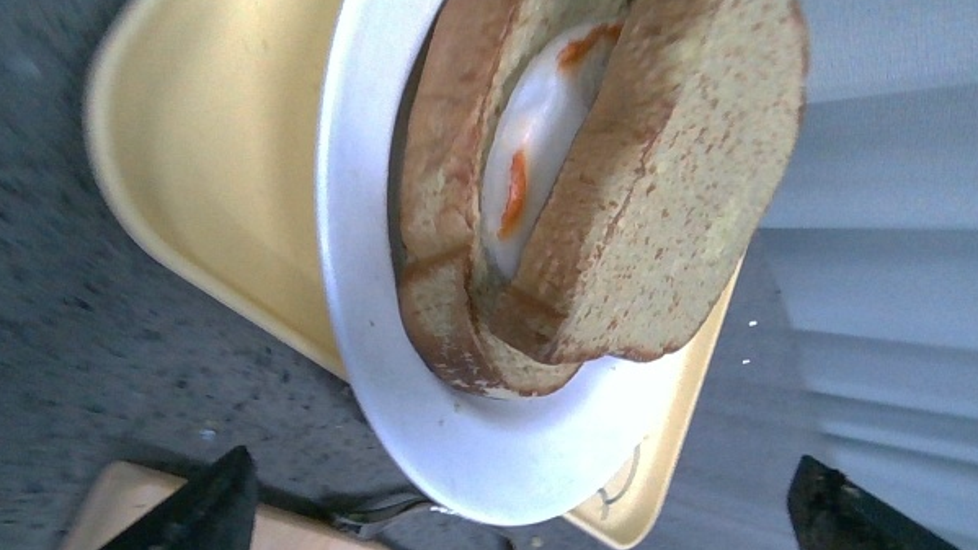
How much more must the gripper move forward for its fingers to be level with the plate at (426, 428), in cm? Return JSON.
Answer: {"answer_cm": 6}
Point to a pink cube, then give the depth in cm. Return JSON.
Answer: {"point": null, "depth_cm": null}
